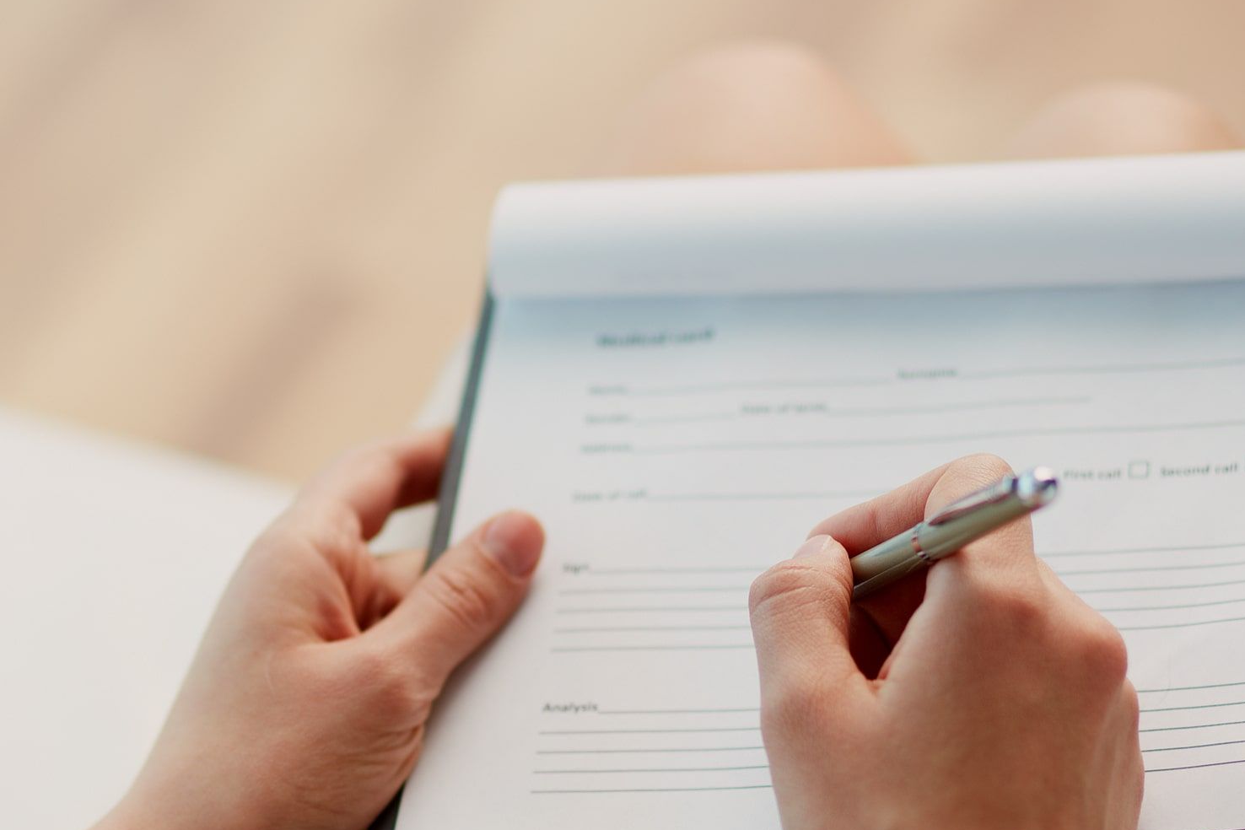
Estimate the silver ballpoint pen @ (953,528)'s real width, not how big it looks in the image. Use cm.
Close to 0.9 centimeters.
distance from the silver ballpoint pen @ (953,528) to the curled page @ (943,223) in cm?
I'd say 15.2 centimeters.
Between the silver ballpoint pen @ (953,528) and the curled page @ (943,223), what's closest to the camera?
The silver ballpoint pen, it seems.
